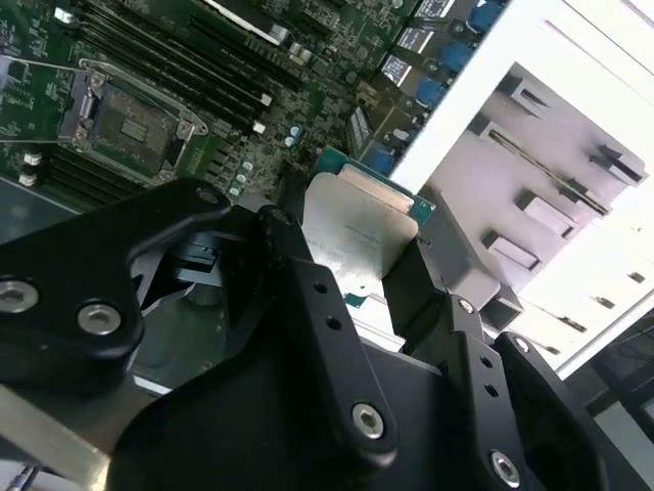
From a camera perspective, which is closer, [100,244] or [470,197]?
[100,244]

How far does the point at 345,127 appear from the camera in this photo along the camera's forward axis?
1.057 ft

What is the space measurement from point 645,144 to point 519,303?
177 millimetres

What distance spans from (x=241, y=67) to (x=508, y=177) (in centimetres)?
24.4

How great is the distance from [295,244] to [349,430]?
0.171 feet

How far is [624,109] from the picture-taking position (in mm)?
337

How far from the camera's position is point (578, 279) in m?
0.421

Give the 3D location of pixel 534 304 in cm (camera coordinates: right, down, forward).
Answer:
(22.9, 6.6, 43.9)

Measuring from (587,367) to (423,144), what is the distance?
6.129 feet

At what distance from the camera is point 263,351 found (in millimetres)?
77

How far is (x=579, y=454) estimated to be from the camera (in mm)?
83

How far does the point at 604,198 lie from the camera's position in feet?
1.211

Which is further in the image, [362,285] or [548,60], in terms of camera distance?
[548,60]

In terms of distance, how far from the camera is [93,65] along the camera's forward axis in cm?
30.0

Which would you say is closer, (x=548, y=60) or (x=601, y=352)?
(x=548, y=60)

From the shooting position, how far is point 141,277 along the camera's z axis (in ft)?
0.280

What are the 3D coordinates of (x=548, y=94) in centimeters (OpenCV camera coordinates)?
(17.5, -11.7, 31.5)

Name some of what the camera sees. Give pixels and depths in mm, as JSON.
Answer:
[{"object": "cpu", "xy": [352, 229], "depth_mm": 141}, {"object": "dark metal-framed socket", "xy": [129, 123], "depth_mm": 319}]
